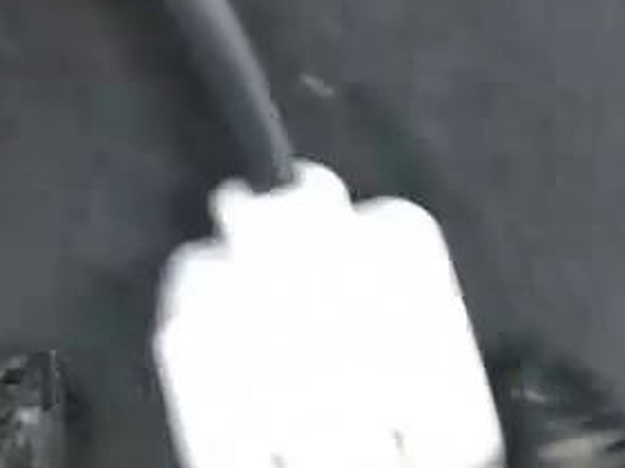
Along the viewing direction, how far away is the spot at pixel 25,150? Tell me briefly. 10.2 centimeters from the camera.
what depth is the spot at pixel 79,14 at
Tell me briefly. 9.6 centimeters.
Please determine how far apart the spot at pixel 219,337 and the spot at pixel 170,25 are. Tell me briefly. Somewhere around 3.1 centimeters.
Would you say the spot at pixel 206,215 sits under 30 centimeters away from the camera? yep
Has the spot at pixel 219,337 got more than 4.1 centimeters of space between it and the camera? yep
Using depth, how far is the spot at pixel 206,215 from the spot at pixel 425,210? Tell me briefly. That's roughly 2.3 centimeters.
